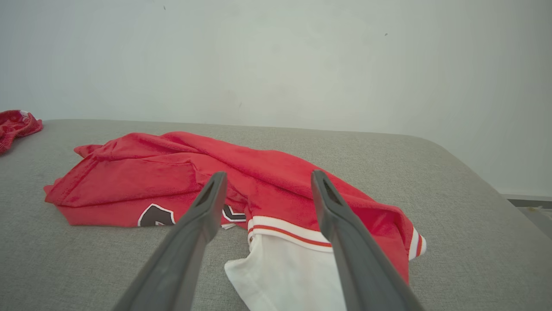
The garment near (x=172, y=181) — depth? (Use 'N/A' if it's out of view.)
Answer:
0.24 m.
